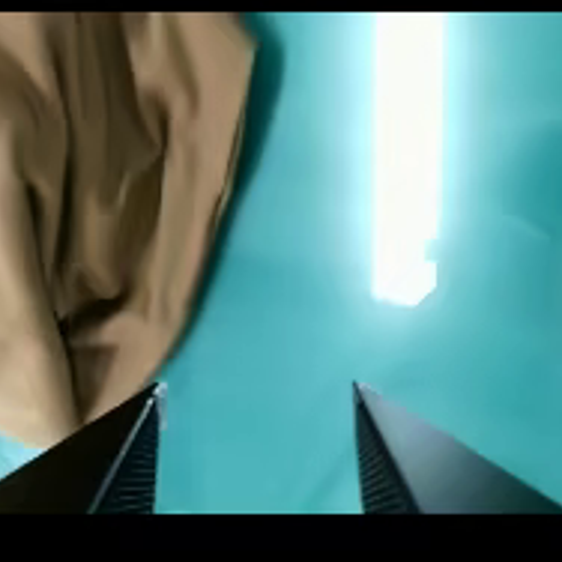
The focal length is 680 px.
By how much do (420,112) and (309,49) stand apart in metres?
0.048

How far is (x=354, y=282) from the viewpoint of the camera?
27.8 cm

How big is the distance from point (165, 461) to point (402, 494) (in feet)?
0.834

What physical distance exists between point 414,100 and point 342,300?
83 mm

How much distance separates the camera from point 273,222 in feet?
0.943

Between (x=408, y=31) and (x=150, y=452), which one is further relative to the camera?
(x=408, y=31)

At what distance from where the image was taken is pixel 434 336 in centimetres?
26.9

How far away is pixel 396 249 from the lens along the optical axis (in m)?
0.265

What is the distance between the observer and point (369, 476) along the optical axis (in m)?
0.162

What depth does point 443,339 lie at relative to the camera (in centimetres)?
26.7

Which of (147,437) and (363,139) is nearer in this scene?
(147,437)

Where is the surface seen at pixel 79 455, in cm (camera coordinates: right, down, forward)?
(-3.6, 3.1, 11.9)

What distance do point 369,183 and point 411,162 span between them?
0.018m

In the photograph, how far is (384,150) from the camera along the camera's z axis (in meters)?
0.255

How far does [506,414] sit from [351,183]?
10.4 cm

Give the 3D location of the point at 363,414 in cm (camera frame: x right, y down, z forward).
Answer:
(1.9, 3.1, 16.3)

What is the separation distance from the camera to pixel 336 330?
28.9 centimetres

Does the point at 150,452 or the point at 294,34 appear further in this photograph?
the point at 294,34

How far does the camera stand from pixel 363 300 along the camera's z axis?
0.914ft

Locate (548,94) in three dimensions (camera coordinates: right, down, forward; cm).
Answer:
(8.3, -5.8, 22.6)

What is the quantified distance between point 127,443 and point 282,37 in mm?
183
